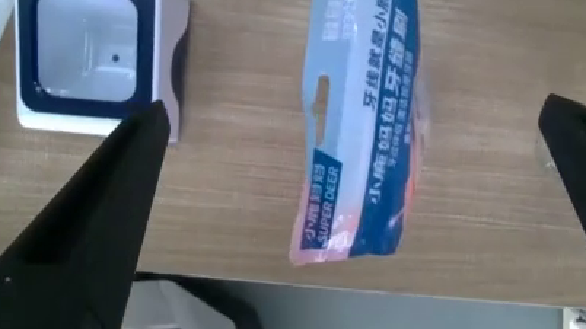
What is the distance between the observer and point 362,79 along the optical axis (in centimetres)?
21.2

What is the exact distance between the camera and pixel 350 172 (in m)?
0.221

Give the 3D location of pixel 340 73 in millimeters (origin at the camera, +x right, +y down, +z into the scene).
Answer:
(21, -41, 208)

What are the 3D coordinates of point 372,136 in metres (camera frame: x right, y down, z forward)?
(0.037, -0.014, 0.222)

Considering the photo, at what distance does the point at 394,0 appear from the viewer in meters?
0.211

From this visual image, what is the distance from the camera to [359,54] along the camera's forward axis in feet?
0.683

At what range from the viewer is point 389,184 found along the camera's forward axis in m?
0.237

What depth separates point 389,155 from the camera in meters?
0.232

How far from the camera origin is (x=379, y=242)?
0.243 m

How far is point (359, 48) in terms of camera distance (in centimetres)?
20.7

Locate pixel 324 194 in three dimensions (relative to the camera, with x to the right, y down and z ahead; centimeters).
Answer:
(1.5, 1.3, 22.2)

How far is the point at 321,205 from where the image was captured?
0.731 ft
